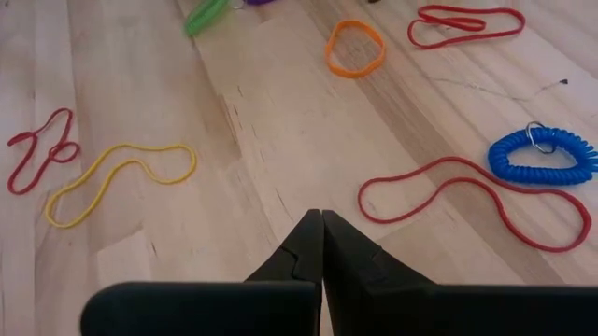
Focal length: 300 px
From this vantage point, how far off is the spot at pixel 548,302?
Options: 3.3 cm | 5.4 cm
3.3 cm
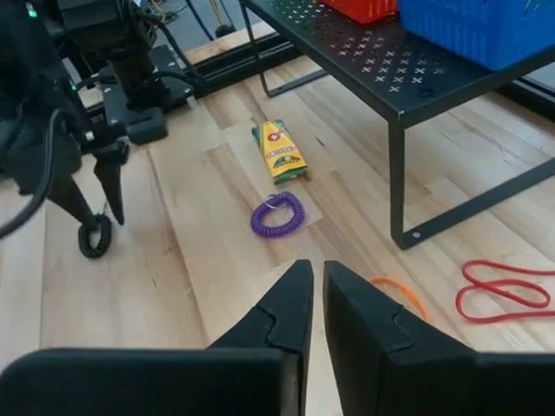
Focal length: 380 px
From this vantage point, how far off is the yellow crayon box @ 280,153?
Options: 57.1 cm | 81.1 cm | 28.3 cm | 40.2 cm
40.2 cm
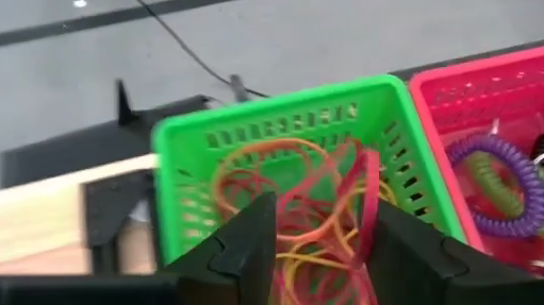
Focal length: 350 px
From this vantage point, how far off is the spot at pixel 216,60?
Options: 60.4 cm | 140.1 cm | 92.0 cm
140.1 cm
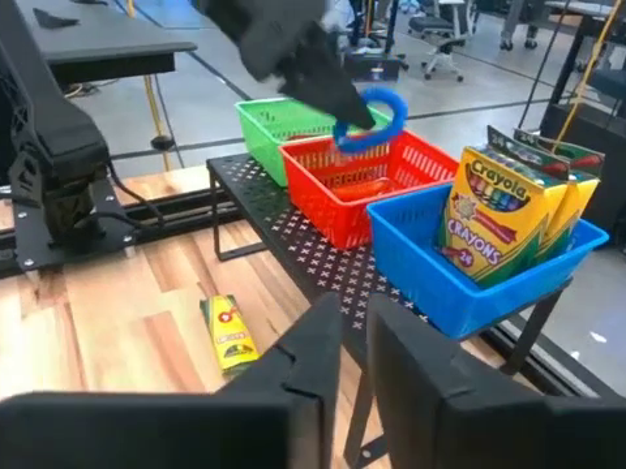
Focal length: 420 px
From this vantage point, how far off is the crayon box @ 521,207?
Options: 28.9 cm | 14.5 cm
28.9 cm
